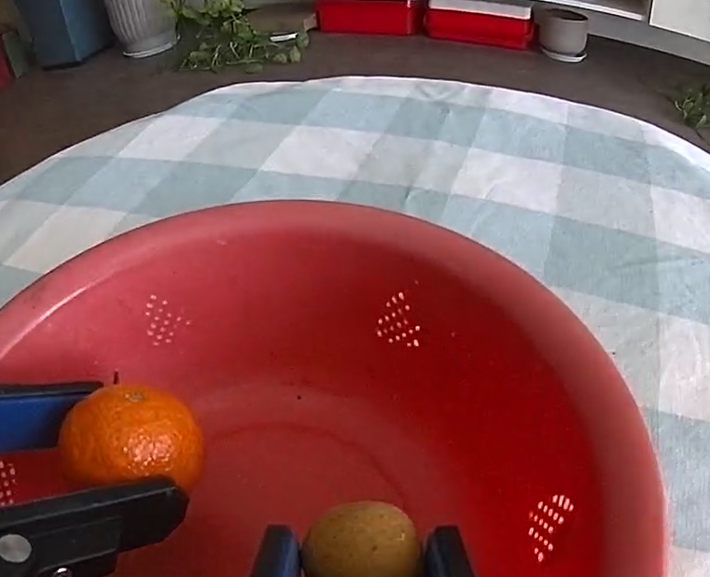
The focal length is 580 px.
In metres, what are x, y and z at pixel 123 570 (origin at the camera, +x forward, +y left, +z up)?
(0.148, 0.072, -0.083)

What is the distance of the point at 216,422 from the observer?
0.617 ft

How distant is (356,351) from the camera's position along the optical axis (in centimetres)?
18.8

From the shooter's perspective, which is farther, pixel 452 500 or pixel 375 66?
pixel 375 66

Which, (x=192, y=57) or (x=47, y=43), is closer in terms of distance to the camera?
(x=192, y=57)

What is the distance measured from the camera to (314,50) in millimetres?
1831

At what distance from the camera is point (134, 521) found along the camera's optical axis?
4.52 inches

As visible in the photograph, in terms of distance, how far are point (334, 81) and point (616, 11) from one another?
59.32 inches

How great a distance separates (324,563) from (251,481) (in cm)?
7.1

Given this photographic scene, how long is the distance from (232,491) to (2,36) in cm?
279.3

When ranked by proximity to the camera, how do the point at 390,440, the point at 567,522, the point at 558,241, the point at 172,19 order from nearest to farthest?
the point at 567,522 < the point at 390,440 < the point at 558,241 < the point at 172,19

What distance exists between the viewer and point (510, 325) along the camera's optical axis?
15.0 cm

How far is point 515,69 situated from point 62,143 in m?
1.386

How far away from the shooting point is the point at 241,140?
344 millimetres

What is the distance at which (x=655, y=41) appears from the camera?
173.4 centimetres

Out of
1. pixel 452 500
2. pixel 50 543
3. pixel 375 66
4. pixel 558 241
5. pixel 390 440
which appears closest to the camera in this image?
pixel 50 543

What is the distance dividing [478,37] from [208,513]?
1914mm

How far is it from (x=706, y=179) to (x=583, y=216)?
0.109 metres

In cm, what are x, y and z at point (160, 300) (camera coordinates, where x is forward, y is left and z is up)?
(18.4, 6.5, -0.2)

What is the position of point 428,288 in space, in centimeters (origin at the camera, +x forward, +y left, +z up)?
(17.0, -2.2, 0.0)

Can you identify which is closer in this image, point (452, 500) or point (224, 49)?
point (452, 500)

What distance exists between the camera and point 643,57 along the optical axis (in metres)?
1.781

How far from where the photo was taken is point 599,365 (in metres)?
0.129
